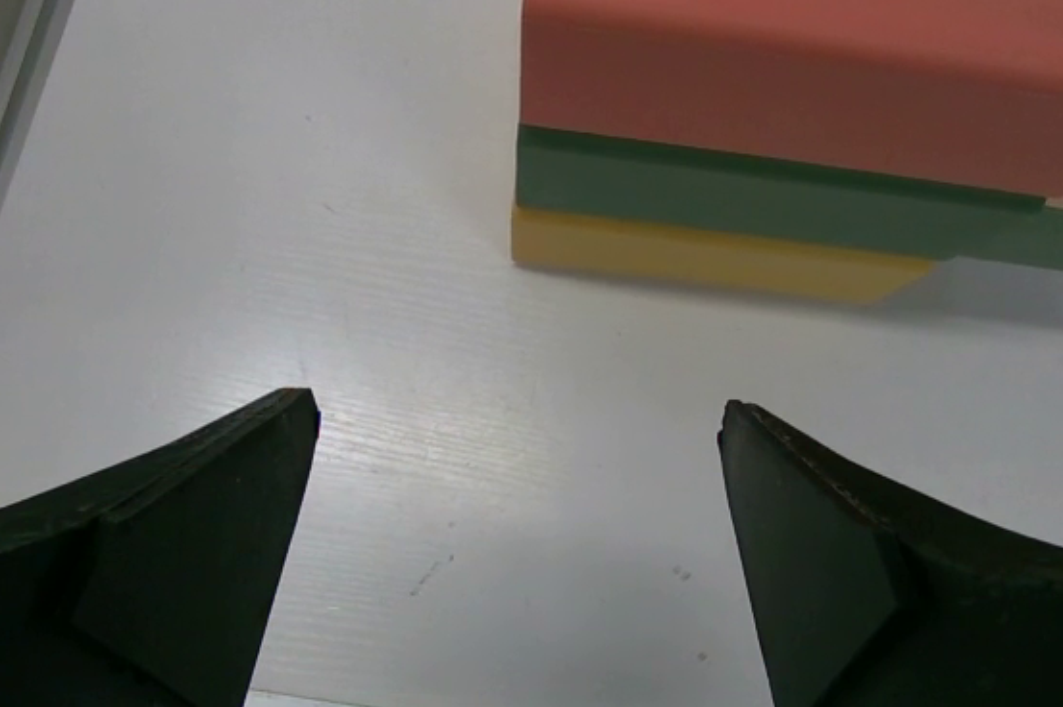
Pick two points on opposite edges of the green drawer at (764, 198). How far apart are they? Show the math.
Actual size ≈ 19.3 cm
Endpoints: (518, 165), (1002, 230)
Size in pixels = √((1002 - 518)² + (230 - 165)²) = 488 px
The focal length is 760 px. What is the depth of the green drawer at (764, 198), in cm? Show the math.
Depth = focal length × actual size / size in pixels = 760 × 19.3 / 488 = 30.1 cm
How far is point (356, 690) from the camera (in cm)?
35.7
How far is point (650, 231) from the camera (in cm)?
33.6
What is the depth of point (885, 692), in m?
0.08
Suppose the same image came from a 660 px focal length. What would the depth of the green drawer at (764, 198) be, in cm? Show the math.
Depth = focal length × actual size / size in pixels = 660 × 19.3 / 488 = 26.1 cm
